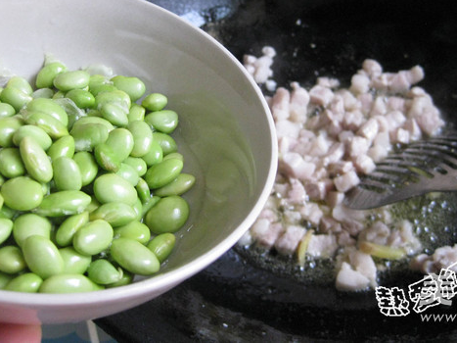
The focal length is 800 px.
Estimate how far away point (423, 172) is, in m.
0.37
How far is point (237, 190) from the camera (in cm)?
29.5
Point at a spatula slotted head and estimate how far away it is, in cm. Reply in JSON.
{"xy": [438, 166], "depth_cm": 37.1}
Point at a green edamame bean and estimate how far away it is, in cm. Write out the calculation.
Location: (68, 284)
Endpoints: (40, 285), (100, 286)
Apparent span = √((100 − 40)² + (286 − 285)²) = 60 px
Actual span ≈ 1.9 cm
Depth = focal length × actual span ÷ apparent span = 800 × 1.9 ÷ 60 = 25.3 cm
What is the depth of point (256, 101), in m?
0.29
